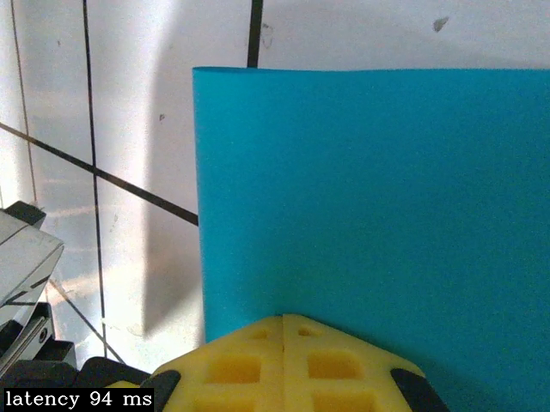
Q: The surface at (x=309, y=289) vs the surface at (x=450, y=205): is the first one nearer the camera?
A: No
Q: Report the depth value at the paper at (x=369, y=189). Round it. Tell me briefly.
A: Looks like 7 cm.
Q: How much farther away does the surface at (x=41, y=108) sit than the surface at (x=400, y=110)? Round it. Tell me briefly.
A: 13 cm.
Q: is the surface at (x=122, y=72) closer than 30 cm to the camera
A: Yes
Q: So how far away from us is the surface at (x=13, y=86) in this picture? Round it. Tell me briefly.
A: About 22 cm from the camera.
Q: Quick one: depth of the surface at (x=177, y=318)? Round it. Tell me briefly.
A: Close to 13 cm.
